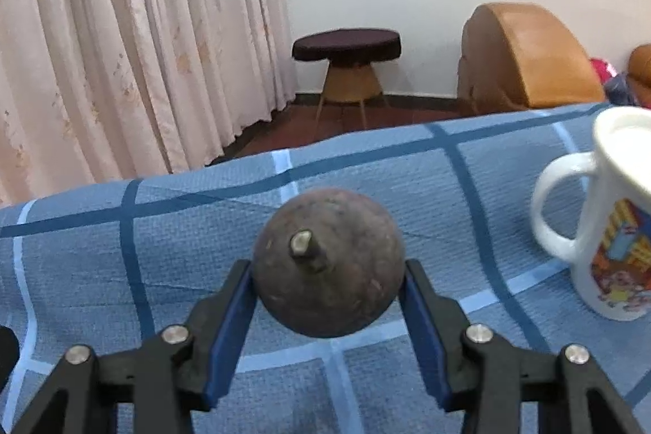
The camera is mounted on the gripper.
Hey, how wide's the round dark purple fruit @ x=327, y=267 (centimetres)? Maybe 4.4cm.
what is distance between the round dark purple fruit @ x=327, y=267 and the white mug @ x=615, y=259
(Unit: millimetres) Estimated: 150mm.
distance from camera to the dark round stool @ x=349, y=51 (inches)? 67.1in, roughly.
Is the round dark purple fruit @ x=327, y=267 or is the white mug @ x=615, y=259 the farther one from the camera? The white mug.
